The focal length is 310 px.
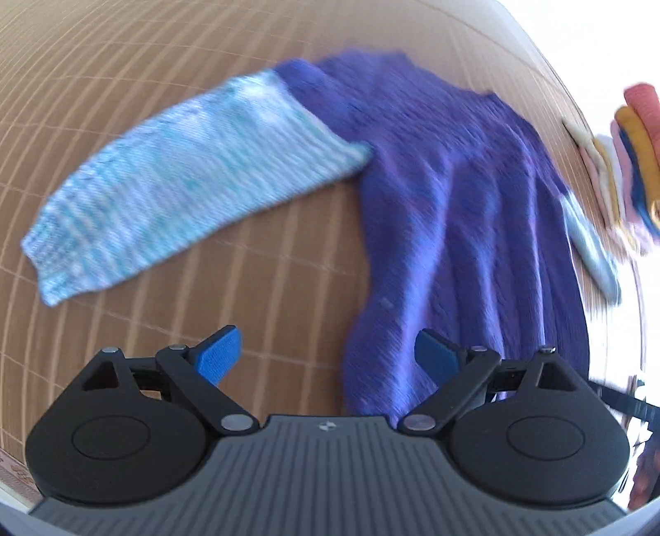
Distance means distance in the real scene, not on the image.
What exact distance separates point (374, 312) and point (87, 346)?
18.8 cm

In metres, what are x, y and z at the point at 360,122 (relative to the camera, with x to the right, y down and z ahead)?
(0.023, -0.133, 0.239)

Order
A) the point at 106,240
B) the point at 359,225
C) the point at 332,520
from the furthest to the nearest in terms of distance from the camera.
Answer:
the point at 359,225 → the point at 106,240 → the point at 332,520

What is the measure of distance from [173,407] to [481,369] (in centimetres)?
8.8

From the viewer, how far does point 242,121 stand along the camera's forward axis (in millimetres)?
204

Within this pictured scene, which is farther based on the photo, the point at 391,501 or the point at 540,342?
the point at 540,342

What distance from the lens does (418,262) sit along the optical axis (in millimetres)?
207

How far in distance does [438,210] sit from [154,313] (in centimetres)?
21.3

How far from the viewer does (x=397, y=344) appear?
7.34 inches

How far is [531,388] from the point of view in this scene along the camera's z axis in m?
0.070

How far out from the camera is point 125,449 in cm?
4.7

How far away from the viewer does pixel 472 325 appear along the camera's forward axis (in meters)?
0.212

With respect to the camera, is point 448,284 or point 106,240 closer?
point 106,240

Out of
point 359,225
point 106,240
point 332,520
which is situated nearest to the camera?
point 332,520

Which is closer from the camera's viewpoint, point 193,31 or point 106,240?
point 106,240

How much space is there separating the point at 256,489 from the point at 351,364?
0.145 m

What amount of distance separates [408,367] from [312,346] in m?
0.063

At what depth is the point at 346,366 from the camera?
0.186m

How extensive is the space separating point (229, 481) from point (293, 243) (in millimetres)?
165

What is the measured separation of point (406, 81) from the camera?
278mm

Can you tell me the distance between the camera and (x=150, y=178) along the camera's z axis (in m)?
0.175

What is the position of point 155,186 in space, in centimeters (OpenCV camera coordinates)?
(-11.9, -6.1, 17.5)

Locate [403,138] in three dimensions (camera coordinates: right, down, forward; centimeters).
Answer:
(6.1, -12.1, 24.5)
